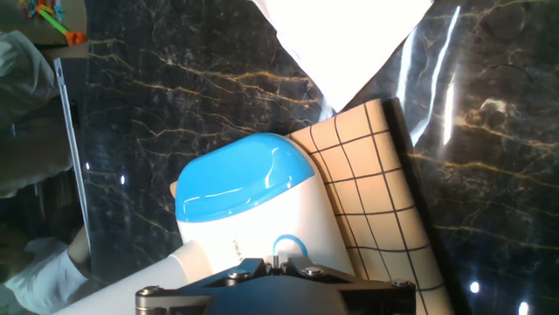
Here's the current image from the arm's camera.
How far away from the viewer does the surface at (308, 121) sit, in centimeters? 28.0 cm.
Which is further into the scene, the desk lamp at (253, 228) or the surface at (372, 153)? The desk lamp at (253, 228).
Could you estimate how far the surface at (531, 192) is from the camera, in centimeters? 20.4 cm.
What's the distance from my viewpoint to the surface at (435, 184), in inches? 9.1 in.
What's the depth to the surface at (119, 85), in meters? 0.416 m.
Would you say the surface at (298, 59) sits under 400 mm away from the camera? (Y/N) Y.
